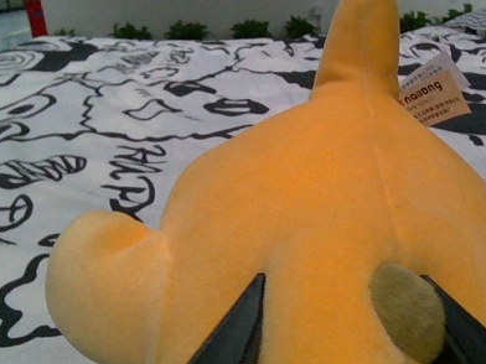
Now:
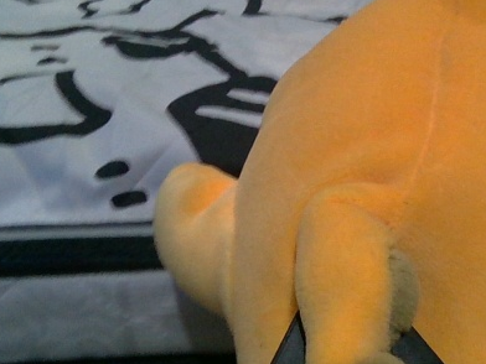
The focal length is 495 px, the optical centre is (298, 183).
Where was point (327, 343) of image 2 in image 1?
moved
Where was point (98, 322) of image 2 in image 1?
out of view
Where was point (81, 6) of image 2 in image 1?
out of view
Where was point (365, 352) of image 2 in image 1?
moved
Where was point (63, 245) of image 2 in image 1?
out of view
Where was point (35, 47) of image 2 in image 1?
out of view
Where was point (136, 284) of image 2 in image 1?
out of view
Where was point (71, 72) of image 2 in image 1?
out of view
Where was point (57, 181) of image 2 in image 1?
out of view
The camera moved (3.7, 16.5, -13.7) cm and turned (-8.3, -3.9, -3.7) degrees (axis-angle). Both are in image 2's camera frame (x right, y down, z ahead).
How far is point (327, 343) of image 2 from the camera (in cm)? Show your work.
Same point in image 1: it moved, so can't triangulate
Depth ≈ 6.8 cm
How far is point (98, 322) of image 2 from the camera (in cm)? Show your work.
Same point in image 1: out of view, so can't triangulate
Depth ≈ 22.5 cm
